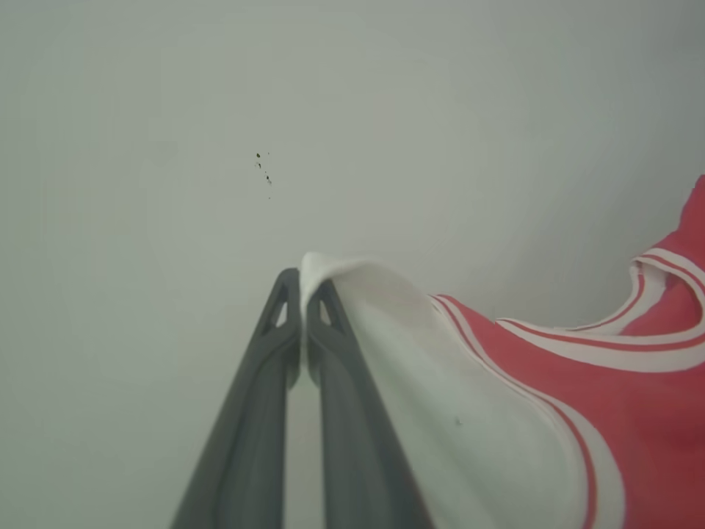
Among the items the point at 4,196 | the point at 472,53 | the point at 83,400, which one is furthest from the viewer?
the point at 472,53

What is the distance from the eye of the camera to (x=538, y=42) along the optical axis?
1.527 ft

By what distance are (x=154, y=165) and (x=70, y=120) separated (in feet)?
0.336

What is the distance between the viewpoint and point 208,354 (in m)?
0.385

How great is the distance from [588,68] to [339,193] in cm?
40.9

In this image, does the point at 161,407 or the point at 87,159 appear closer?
the point at 87,159

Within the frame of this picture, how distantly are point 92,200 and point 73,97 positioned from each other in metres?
0.116

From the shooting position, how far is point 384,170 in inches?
15.86

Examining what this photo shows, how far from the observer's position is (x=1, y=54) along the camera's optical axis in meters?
0.302

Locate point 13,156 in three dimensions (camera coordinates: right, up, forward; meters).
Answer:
(-0.333, 0.107, 0.307)

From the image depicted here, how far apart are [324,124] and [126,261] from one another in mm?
253

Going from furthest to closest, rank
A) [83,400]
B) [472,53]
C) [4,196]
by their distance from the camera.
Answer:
[472,53]
[83,400]
[4,196]

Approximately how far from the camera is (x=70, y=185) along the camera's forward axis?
316mm

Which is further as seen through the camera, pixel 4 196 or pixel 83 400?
pixel 83 400

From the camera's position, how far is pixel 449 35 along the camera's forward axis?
16.44 inches

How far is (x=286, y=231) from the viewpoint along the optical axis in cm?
38.4

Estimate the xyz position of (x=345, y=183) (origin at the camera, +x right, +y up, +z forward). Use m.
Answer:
(-0.009, 0.090, 0.393)

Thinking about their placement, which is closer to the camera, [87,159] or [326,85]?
[87,159]

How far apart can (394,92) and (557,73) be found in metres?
0.254

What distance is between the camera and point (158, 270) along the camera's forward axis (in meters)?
0.354

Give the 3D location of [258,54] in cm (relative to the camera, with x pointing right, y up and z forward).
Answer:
(-10.4, 23.3, 37.6)

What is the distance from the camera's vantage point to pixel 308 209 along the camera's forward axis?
0.387m

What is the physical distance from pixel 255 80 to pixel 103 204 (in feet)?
0.680
